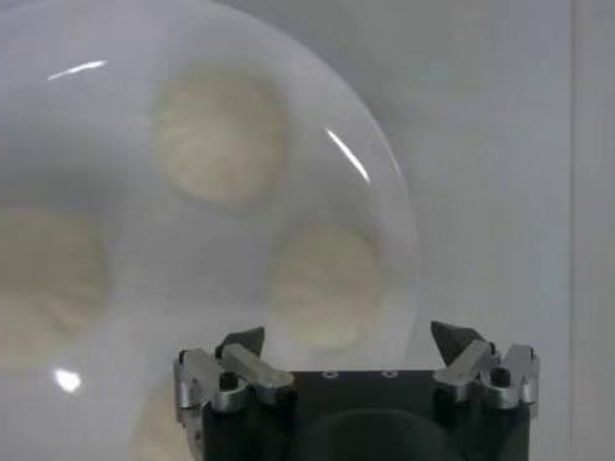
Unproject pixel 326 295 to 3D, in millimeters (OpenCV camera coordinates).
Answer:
(14, 46, 294)

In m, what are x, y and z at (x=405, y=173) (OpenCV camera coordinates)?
(0.078, -0.045, 0.327)

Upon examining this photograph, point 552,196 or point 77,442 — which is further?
point 552,196

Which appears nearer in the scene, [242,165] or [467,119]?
[242,165]

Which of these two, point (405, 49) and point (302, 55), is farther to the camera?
point (405, 49)

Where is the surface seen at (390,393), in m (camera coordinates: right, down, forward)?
(0.031, 0.061, 0.150)

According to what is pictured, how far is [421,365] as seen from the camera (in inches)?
12.85

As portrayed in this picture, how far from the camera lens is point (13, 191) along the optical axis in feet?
0.758

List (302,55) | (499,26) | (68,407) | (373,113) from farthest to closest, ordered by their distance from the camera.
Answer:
(499,26)
(373,113)
(302,55)
(68,407)

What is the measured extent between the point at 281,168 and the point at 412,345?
172 millimetres

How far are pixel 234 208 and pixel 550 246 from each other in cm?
30.5

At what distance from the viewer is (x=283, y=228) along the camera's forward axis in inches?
11.24

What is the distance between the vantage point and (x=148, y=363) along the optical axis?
0.833 ft

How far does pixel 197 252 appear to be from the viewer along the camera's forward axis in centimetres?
26.6

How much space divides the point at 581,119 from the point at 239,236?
360 millimetres

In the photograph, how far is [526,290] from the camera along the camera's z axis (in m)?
0.373

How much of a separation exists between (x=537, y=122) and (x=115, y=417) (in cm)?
41.9

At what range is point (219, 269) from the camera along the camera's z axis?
27.1 centimetres

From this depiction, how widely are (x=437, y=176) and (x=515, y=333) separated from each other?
0.165 metres

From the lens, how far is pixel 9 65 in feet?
0.743

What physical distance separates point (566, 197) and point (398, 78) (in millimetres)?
216

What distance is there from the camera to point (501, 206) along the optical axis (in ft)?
1.193

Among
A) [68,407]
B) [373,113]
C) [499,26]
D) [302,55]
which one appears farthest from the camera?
[499,26]
